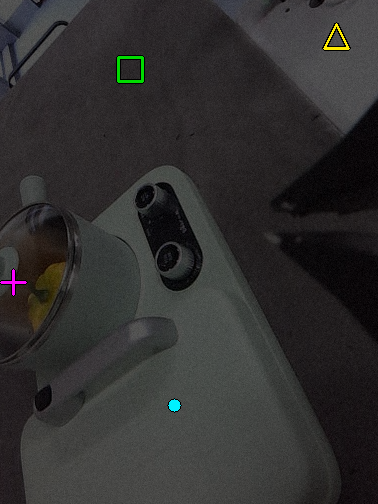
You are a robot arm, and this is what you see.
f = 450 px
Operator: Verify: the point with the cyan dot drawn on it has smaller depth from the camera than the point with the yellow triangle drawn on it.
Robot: Yes
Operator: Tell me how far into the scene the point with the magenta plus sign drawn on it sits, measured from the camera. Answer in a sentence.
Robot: The z-distance from the camera to the point with the magenta plus sign drawn on it is 407 mm.
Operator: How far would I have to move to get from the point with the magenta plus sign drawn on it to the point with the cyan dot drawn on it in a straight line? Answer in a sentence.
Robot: The point with the magenta plus sign drawn on it and the point with the cyan dot drawn on it are 181 mm apart.
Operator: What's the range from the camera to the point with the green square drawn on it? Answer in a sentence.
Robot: The point with the green square drawn on it is at a depth of 703 mm.
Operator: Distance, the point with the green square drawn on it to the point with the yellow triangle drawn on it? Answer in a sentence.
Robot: distance from the point with the green square drawn on it to the point with the yellow triangle drawn on it is roughly 339 mm
